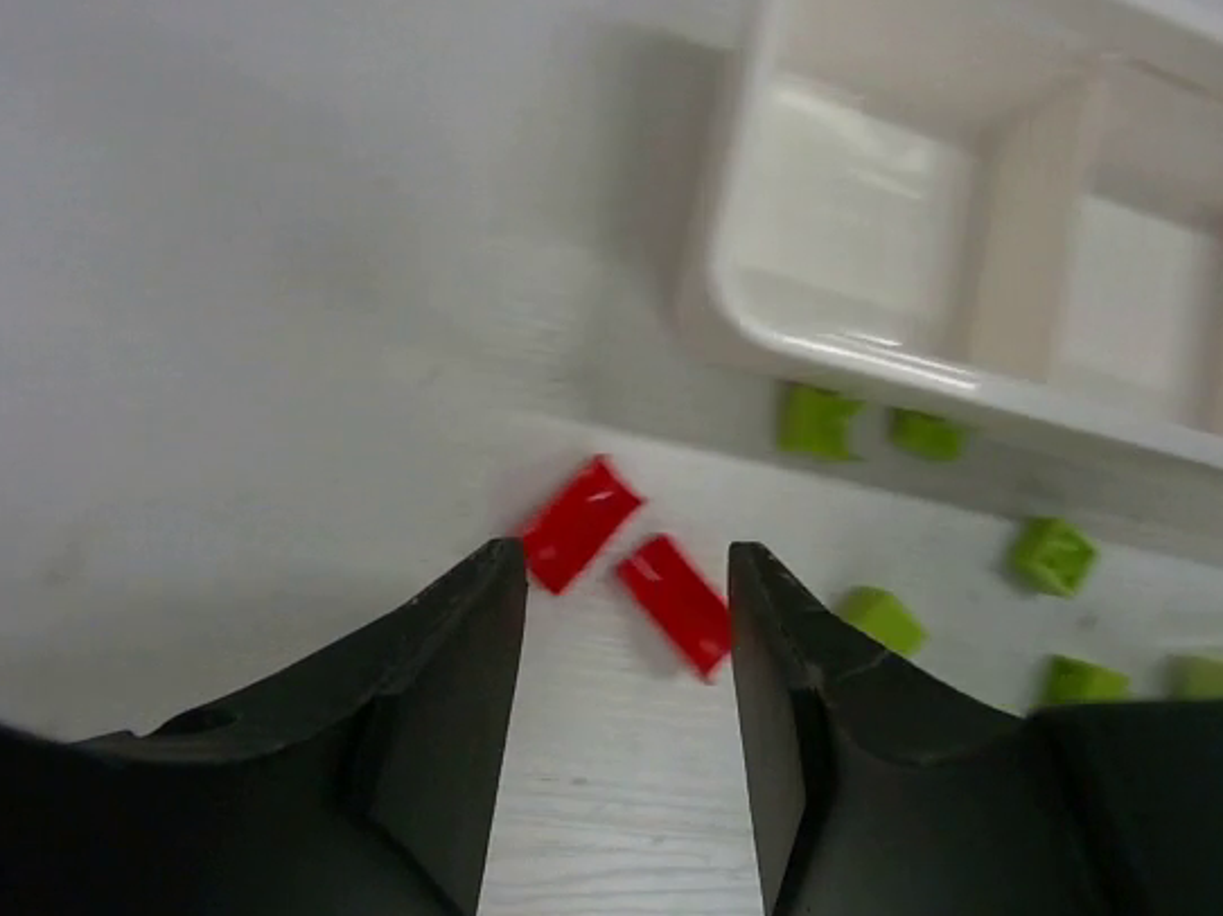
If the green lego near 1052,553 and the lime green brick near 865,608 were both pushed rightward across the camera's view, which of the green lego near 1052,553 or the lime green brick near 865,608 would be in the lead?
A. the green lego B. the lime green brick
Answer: A
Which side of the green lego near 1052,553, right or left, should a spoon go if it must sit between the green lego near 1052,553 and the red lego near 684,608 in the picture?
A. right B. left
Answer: B
